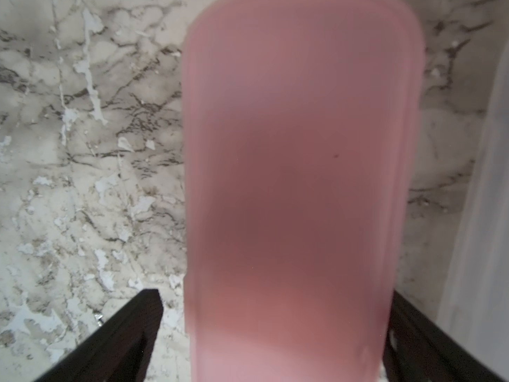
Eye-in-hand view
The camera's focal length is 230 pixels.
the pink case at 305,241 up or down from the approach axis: up
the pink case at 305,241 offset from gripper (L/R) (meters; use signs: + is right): 0.02
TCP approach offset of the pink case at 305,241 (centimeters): 1
